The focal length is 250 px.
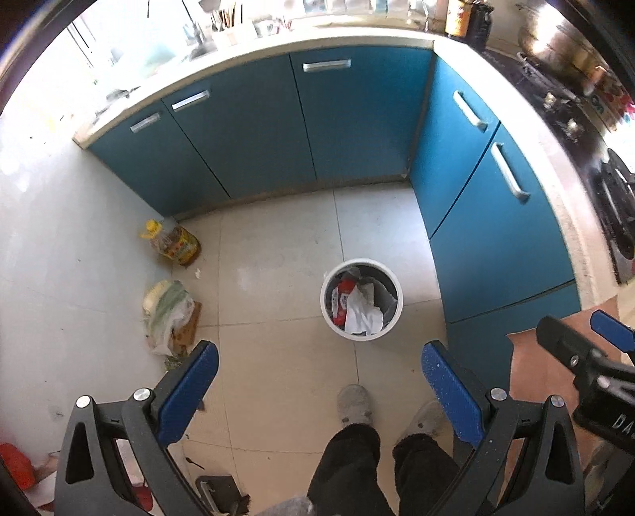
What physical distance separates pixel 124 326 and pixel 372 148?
119.6 cm

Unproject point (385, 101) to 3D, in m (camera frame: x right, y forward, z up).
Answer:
(0.213, 0.633, 0.501)

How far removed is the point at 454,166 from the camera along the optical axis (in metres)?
0.573

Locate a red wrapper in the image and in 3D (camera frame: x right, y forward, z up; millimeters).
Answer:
[342,296], at (77, 752, -122)

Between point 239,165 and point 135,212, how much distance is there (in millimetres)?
541

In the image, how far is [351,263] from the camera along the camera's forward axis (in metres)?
0.723

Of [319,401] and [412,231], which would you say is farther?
[412,231]

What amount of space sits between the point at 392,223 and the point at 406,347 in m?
0.541

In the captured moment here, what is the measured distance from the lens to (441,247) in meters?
0.773

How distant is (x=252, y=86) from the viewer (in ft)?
1.808

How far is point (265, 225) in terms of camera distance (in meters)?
1.117

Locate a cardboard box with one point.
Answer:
[187, 331]

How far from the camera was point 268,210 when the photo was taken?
114.5cm

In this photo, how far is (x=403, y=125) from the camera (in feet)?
2.398

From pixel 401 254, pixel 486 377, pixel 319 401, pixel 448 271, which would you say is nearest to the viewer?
pixel 486 377

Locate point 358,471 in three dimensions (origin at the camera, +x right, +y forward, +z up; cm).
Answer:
(9.0, 36.9, -46.1)

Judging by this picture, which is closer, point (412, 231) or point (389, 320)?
point (389, 320)

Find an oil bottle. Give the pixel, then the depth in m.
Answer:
(174, 243), 0.933 m

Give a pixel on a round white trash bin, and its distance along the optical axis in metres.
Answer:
(391, 318), 0.682 metres

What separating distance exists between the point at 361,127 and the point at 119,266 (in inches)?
41.71

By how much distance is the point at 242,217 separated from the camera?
1.151m
